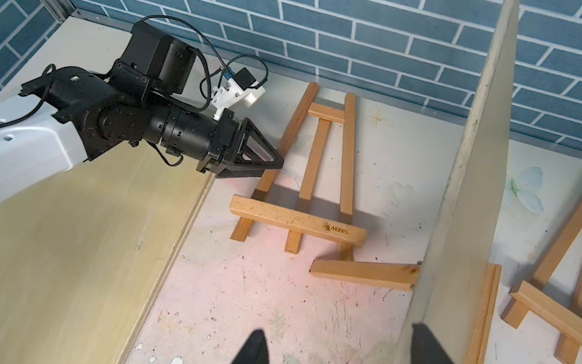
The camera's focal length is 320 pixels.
Operator: Would you say the spot at pixel (21, 153) or the flat-lying easel at pixel (299, 225) is farther from the camera?
Robot: The flat-lying easel at pixel (299, 225).
Operator: Report the depth value at the spot at pixel (298, 34).
Robot: Approximately 57 cm.
Operator: Find the distance between the spot at pixel (401, 56) and the camera.
Robot: Approximately 52 cm.
Operator: How far away does the spot at pixel (323, 304) sit from the point where this was shot?
Robot: Approximately 47 cm.
